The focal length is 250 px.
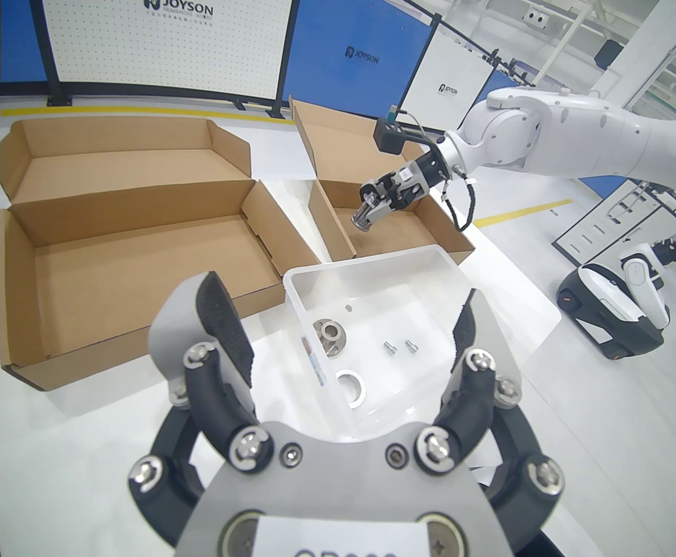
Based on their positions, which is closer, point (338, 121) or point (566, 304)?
point (338, 121)

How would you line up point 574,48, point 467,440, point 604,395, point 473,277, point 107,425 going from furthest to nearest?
point 574,48 → point 604,395 → point 473,277 → point 107,425 → point 467,440

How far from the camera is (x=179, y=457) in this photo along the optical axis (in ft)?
0.250

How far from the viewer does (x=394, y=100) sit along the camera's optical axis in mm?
2371

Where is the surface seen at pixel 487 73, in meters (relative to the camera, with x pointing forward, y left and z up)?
(2.604, -1.656, 2.255)

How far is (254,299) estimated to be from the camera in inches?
12.99

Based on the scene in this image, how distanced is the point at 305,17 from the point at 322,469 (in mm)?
2382

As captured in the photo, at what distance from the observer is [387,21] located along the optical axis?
5.955 feet

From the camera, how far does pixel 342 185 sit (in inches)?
21.29

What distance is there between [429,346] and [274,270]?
0.969 ft

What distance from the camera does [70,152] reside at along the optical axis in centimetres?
40.4

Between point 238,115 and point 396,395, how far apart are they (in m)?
2.186

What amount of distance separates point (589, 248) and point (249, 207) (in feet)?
9.145

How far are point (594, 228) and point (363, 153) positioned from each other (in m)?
2.491

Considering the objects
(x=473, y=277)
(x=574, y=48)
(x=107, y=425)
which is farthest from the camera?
(x=574, y=48)

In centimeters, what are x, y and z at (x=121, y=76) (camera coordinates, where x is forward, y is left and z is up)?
(140.8, 131.1, 124.0)

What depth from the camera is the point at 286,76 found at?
5.988ft

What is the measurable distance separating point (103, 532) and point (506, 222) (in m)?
2.736

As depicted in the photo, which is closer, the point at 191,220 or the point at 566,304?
the point at 191,220

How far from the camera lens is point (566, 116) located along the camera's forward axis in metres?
0.307

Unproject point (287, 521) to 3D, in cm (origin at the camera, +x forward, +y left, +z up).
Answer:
(5.1, 1.0, -5.2)

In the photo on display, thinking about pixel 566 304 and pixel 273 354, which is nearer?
pixel 273 354

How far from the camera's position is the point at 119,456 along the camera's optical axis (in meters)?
0.235
